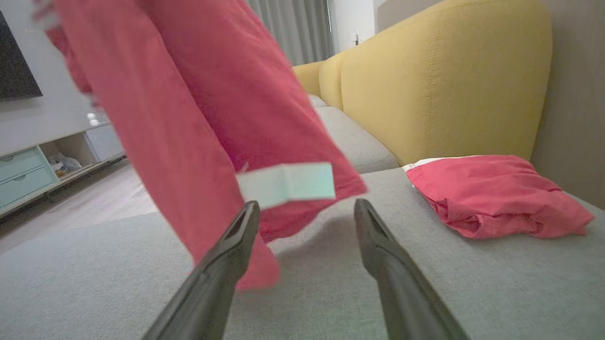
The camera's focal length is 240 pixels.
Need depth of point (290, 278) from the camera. 0.23 m
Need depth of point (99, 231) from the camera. 0.41 m
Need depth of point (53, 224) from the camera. 1.45 m
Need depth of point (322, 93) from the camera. 2.37 m
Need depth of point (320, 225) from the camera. 0.30 m
